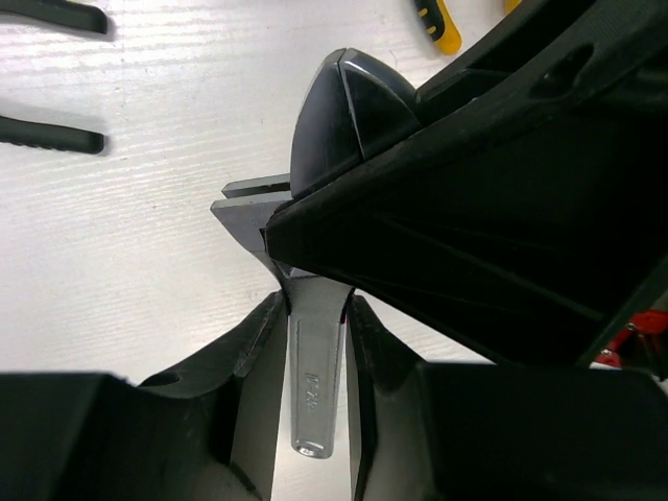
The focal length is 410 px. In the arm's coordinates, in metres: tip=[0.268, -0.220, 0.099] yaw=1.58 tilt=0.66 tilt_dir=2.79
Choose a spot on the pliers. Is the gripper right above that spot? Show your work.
Pliers: pixel (87, 23)
Spot straight below the gripper: (314, 303)
Gap right in the image: about -0.080 m
Gap up in the image: about 0.105 m
Image right, in the arm's axes = (cos(yaw), sin(yaw)) = (cos(1.58), sin(1.58)) = (-0.009, 1.000)
Image up, in the arm's axes = (-sin(yaw), cos(yaw)) = (-1.000, -0.009)
Move = gap right * image right + gap up * image up = -0.080 * (-0.009, 1.000) + 0.105 * (-1.000, -0.009) = (-0.104, -0.081) m
Goal = tip + move = (0.268, -0.220) + (-0.104, -0.081) = (0.164, -0.301) m
Distance to move = sqrt((-0.104)^2 + (-0.081)^2) = 0.132 m
Lined up (within 0.02 m)? 0.132 >= 0.02, so no
